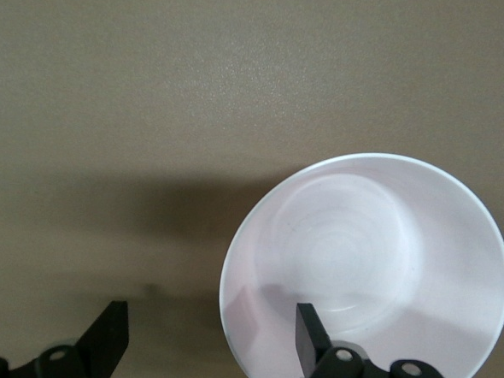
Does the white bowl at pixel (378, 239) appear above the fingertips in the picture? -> yes
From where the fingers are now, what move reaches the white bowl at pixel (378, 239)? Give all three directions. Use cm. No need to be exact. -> 9 centimetres to the right, then 3 centimetres up, then 1 centimetre forward
